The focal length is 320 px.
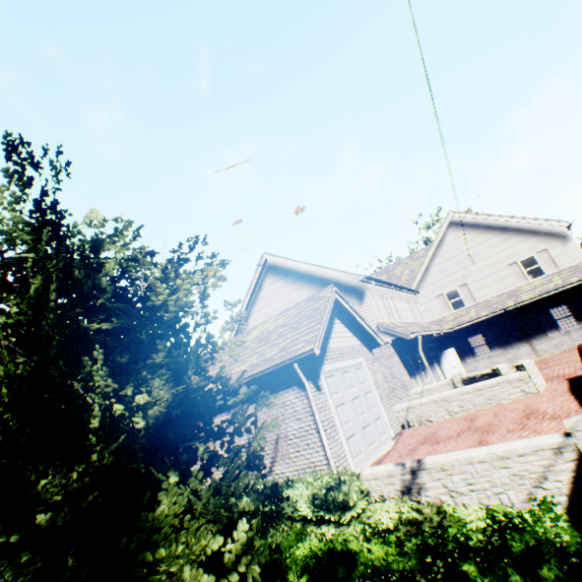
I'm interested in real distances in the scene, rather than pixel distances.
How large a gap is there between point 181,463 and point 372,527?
3855mm

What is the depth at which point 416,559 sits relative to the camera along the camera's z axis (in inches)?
141

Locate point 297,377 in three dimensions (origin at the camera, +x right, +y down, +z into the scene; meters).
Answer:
(0.21, 2.59, 9.48)

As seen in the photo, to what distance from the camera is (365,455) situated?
9.83 meters

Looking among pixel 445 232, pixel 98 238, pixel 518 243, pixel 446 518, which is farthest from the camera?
pixel 445 232

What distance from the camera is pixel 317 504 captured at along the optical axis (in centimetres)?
769

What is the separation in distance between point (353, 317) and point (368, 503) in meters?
6.27

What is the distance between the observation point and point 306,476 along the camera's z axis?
28.8ft

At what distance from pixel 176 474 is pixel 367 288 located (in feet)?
50.2

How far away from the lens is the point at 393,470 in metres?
7.58

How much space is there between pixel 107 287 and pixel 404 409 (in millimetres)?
12140

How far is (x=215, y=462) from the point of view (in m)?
2.82

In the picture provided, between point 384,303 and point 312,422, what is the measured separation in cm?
991

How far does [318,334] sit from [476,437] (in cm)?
534

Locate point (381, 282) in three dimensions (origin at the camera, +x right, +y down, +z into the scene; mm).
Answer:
(5143, -504, 17778)

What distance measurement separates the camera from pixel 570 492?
5740mm

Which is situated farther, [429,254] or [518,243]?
[429,254]

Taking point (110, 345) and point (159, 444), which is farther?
point (110, 345)

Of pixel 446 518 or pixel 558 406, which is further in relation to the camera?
pixel 558 406

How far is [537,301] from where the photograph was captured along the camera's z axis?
20015mm

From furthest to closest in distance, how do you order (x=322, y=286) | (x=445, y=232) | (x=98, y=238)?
(x=445, y=232)
(x=322, y=286)
(x=98, y=238)

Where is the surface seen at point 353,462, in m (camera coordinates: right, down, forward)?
(1.79, 4.93, 9.19)

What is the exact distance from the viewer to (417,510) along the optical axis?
693 cm
